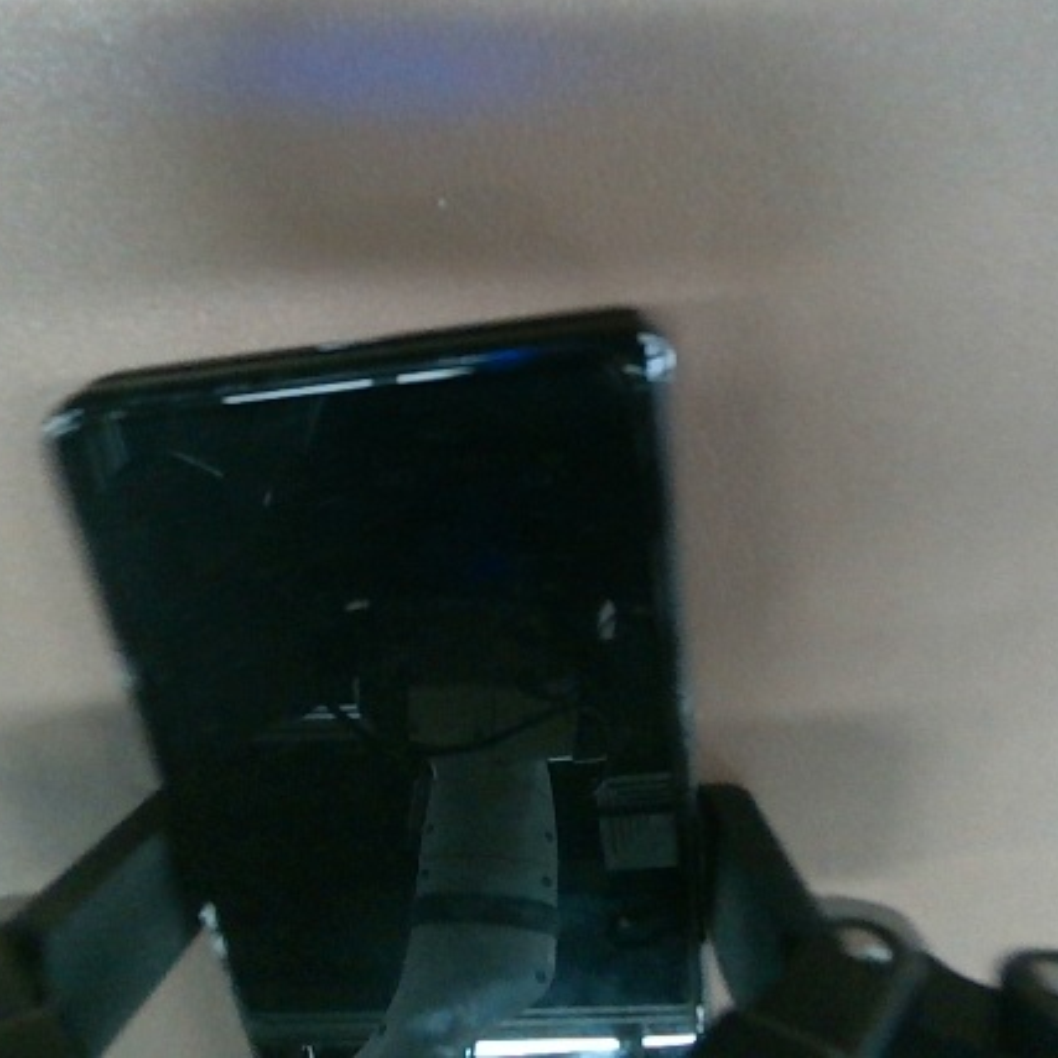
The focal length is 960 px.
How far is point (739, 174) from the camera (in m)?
0.11
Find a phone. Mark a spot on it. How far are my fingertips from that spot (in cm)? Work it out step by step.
Where the fingertips would meet: at (461, 816), depth ≈ 16.4 cm
Phone: at (382, 556), depth ≈ 11.6 cm
Ahead = object depth - fingertip depth = 11.6 - 16.4 = -4.8 cm
Right of the fingertips ≈ -0.6 cm
Down from the fingertips ≈ -4.9 cm
Straight-line distance = sqrt(ahead^2 + right^2 + down^2) = sqrt((-4.8)^2 + (-0.6)^2 + (-4.9)^2) = 6.9 cm
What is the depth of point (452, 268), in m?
0.11
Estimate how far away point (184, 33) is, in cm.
9.9
